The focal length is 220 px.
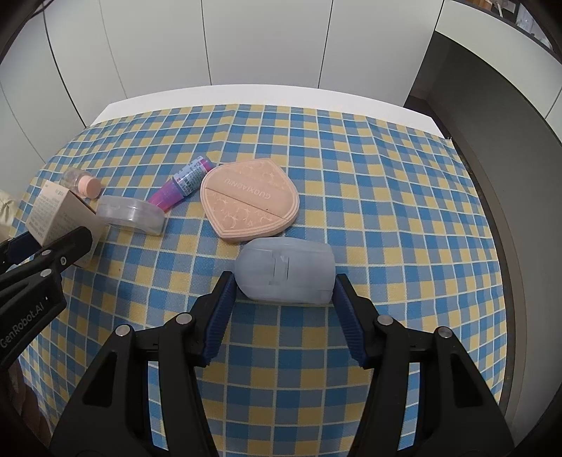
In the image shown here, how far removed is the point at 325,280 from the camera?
11.1 cm

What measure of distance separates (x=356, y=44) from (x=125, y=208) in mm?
932

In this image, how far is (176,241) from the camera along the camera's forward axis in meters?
0.13

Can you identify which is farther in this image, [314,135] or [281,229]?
[314,135]

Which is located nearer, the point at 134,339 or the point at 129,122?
the point at 134,339

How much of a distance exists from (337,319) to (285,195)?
8.3 cm

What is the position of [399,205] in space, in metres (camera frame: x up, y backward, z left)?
(0.013, -0.158, -0.095)

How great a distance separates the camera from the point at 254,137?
184mm

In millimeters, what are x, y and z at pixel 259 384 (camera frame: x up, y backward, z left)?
(-90, -95, 12)

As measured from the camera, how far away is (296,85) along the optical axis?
805 mm

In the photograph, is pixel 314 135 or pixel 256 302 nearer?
pixel 256 302

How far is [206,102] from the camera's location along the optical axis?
21.3 centimetres

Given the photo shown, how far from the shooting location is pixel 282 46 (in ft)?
2.09

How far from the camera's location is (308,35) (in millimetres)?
591

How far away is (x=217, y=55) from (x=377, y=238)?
35.86 inches

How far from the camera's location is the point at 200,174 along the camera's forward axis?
143 mm

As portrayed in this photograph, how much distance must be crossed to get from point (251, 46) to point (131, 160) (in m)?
0.78

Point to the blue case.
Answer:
[285, 270]
